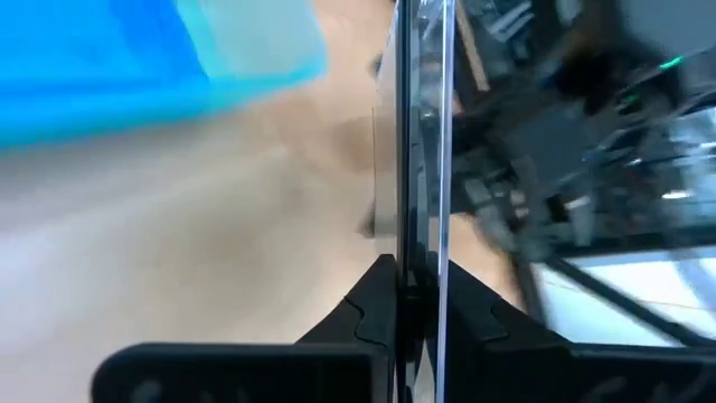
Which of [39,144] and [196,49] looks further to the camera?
[196,49]

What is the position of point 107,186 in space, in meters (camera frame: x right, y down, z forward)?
(-0.115, -0.009, 0.164)

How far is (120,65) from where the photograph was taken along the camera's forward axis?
0.18 meters

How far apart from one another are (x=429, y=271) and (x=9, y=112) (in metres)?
0.13

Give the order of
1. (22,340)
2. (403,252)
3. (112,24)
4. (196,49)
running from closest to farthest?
1. (403,252)
2. (22,340)
3. (112,24)
4. (196,49)

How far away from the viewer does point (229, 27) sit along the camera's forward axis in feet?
0.70

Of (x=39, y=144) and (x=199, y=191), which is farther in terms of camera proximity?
(x=199, y=191)

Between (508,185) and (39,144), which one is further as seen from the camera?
(508,185)

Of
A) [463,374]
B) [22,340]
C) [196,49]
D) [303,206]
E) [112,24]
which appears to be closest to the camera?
[463,374]

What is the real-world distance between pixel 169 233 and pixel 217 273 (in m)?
0.03

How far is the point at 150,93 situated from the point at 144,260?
0.08m

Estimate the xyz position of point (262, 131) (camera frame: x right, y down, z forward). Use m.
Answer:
(-0.066, -0.050, 0.243)

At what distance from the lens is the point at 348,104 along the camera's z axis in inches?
13.12

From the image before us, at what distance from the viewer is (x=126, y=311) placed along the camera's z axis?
0.16m

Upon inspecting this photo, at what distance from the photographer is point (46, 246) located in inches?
5.61

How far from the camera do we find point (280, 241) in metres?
0.24

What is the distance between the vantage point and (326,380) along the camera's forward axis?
0.04 meters

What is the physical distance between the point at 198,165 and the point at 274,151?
0.06 m

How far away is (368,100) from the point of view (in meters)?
0.36

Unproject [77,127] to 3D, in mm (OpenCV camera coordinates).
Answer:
(-117, -32, 147)

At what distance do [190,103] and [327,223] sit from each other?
0.448 ft

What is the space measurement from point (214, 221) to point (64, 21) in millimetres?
112

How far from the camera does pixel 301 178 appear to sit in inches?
10.44
